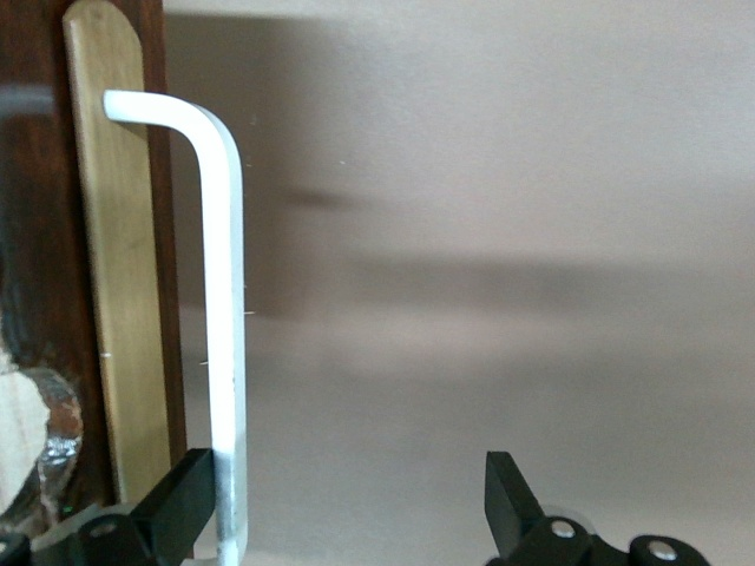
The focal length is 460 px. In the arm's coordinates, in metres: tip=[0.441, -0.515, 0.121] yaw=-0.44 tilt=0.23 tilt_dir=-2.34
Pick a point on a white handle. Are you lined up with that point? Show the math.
White handle: at (208, 135)
Where the gripper would land: (379, 325)
Gap right in the picture: about -0.032 m
Gap up in the picture: about 0.112 m
Picture right, in the arm's axes = (cos(yaw), sin(yaw)) = (cos(-0.44), sin(-0.44)) = (0.905, -0.426)
Picture up, in the arm's axes = (-sin(yaw), cos(yaw)) = (0.426, 0.905)
Move = gap right * picture right + gap up * picture up = -0.032 * (0.905, -0.426) + 0.112 * (0.426, 0.905) = (0.019, 0.115) m
New position = tip + move = (0.441, -0.515) + (0.019, 0.115) = (0.460, -0.400) m
Length of the move = sqrt(0.019^2 + 0.115^2) = 0.117 m
Lined up (within 0.02 m)? 0.117 >= 0.02, so no
